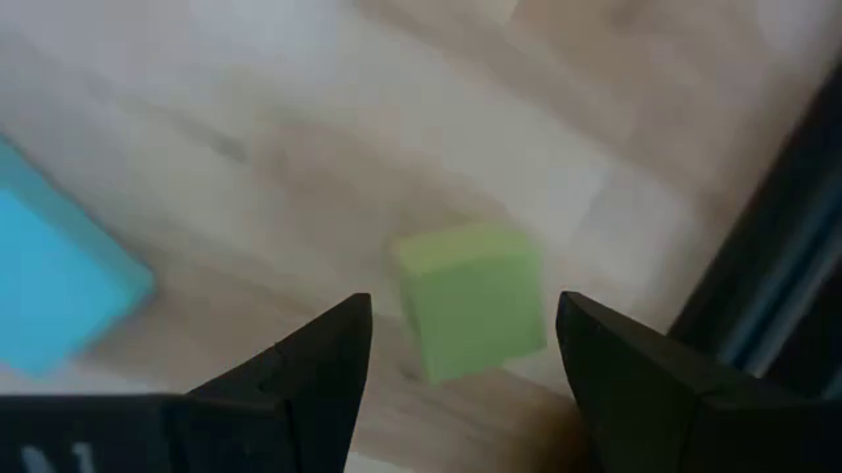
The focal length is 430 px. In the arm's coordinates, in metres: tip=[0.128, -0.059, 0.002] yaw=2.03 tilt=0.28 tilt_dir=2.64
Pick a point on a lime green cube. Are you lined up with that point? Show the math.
Lime green cube: pixel (470, 301)
Where the gripper would land: (469, 312)
Offset right in the picture ≈ -0.005 m
Offset up in the picture ≈ 0.009 m
Picture right, in the arm's axes = (cos(yaw), sin(yaw)) = (cos(2.03), sin(2.03)) = (-0.443, 0.896)
Picture up, in the arm's axes = (-sin(yaw), cos(yaw)) = (-0.896, -0.443)
Move = offset right × picture right + offset up × picture up = -0.005 × (-0.443, 0.896) + 0.009 × (-0.896, -0.443) = (-0.006, -0.008) m
Goal = tip + move = (0.128, -0.059) + (-0.006, -0.008) = (0.122, -0.067) m
Length of the move = √((-0.006)² + (-0.008)²) = 0.010 m
Lined up (within 0.02 m)? 0.010 < 0.02, so yes
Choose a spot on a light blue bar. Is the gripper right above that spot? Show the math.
Light blue bar: pixel (59, 275)
Where the gripper would land: (469, 312)
Offset right in the picture ≈ -0.086 m
Offset up in the picture ≈ 0.017 m
Picture right, in the arm's axes = (cos(yaw), sin(yaw)) = (cos(2.03), sin(2.03)) = (-0.443, 0.896)
Picture up, in the arm's axes = (-sin(yaw), cos(yaw)) = (-0.896, -0.443)
Move = offset right × picture right + offset up × picture up = -0.086 × (-0.443, 0.896) + 0.017 × (-0.896, -0.443) = (0.023, -0.085) m
Goal = tip + move = (0.128, -0.059) + (0.023, -0.085) = (0.151, -0.144) m
Length of the move = √(0.023² + (-0.085)²) = 0.088 m
Lined up (within 0.02 m)? 0.088 ≥ 0.02, so no
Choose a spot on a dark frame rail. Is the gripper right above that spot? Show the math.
Dark frame rail: pixel (778, 284)
Where the gripper would land: (469, 312)
Offset right in the picture ≈ 0.094 m
Offset up in the picture ≈ 0.003 m
Picture right, in the arm's axes = (cos(yaw), sin(yaw)) = (cos(2.03), sin(2.03)) = (-0.443, 0.896)
Picture up, in the arm's axes = (-sin(yaw), cos(yaw)) = (-0.896, -0.443)
Move = offset right × picture right + offset up × picture up = 0.094 × (-0.443, 0.896) + 0.003 × (-0.896, -0.443) = (-0.044, 0.083) m
Goal = tip + move = (0.128, -0.059) + (-0.044, 0.083) = (0.084, 0.024) m
Length of the move = √((-0.044)² + 0.083²) = 0.094 m
Lined up (within 0.02 m)? 0.094 ≥ 0.02, so no
